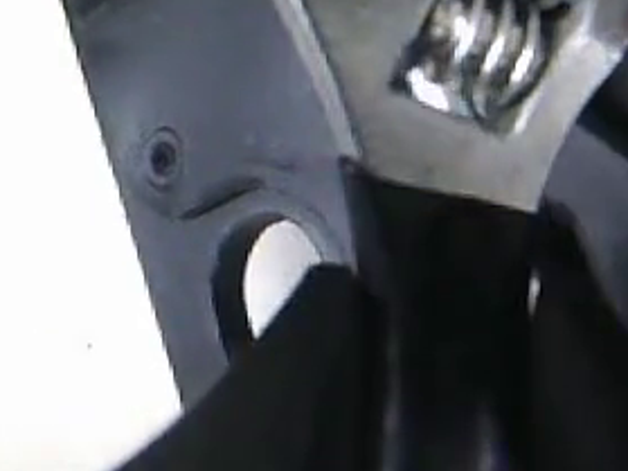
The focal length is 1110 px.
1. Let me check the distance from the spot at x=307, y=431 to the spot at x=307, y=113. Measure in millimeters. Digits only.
87
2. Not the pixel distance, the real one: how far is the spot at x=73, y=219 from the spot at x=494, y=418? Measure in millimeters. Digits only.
160
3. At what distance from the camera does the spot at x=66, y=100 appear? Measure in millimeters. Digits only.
245
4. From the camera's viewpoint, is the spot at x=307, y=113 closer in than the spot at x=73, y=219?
Yep.
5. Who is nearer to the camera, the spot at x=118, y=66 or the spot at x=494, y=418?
spot at x=494, y=418
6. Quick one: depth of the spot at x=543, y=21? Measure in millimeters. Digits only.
106
